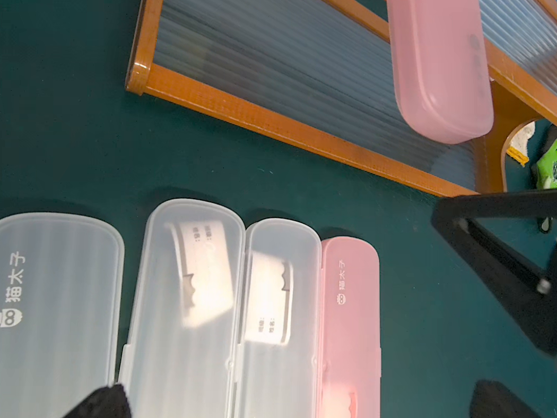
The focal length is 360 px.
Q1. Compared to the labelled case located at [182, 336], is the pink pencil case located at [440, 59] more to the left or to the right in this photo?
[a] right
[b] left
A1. [a]

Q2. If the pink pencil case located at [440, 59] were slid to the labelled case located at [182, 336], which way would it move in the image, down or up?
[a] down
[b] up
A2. [a]

